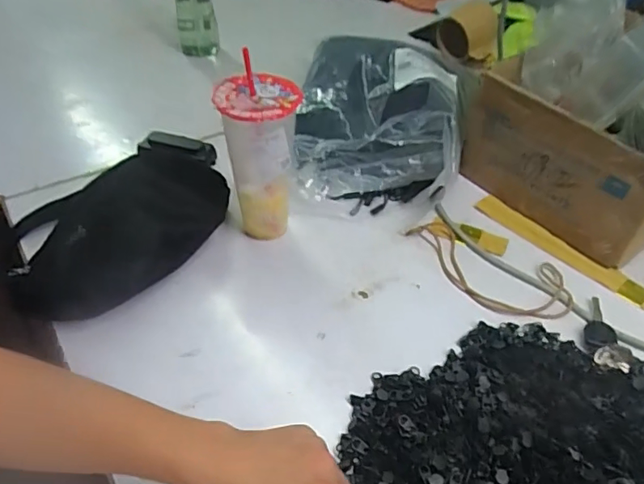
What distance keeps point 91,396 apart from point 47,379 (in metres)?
0.032

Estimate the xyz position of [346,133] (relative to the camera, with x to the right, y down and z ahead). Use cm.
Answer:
(3.4, -14.3, 70.5)

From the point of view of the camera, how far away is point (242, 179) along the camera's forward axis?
24.86 inches

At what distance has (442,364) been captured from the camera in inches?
20.32

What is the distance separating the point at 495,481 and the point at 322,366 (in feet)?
0.632

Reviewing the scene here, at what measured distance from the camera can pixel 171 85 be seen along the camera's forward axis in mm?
1017

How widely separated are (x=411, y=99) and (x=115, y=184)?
14.95 inches

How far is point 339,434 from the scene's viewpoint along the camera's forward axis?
46.2cm

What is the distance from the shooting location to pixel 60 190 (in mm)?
670

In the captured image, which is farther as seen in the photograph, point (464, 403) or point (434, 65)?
point (434, 65)

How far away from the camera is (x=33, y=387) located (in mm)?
362

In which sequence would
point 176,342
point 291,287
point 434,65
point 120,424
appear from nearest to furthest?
1. point 120,424
2. point 176,342
3. point 291,287
4. point 434,65

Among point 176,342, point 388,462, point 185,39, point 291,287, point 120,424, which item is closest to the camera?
point 120,424

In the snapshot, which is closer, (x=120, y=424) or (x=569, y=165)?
(x=120, y=424)

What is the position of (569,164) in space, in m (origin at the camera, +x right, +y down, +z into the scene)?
(0.289, -0.088, 0.605)

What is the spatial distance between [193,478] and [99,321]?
248 millimetres

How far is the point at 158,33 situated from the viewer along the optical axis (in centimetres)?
104.0

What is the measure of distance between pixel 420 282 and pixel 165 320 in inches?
11.42

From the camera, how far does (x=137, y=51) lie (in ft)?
3.556

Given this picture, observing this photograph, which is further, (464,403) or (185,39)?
(185,39)

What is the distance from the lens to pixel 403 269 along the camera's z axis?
61.3cm

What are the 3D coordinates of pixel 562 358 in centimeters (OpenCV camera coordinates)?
(24.5, 12.0, 51.0)

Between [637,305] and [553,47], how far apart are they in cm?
33.1
